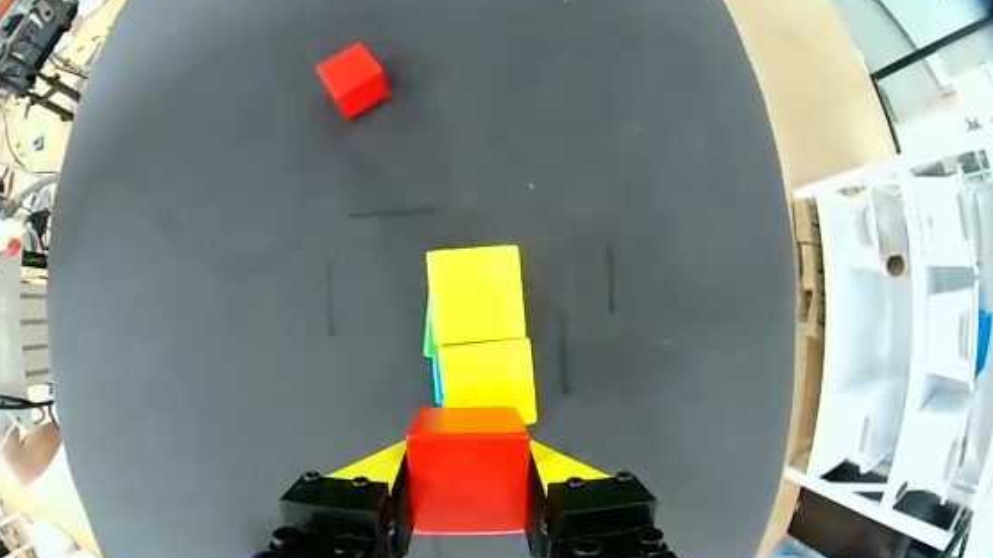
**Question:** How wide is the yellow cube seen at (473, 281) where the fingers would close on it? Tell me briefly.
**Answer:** The real width of the yellow cube seen at (473, 281) is roughly 1.2in.

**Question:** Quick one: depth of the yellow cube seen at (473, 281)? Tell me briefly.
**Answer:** The yellow cube seen at (473, 281) has a depth from the camera of 4.8in.

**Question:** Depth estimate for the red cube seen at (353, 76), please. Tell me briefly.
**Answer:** The red cube seen at (353, 76) is at a depth of 6.9in.

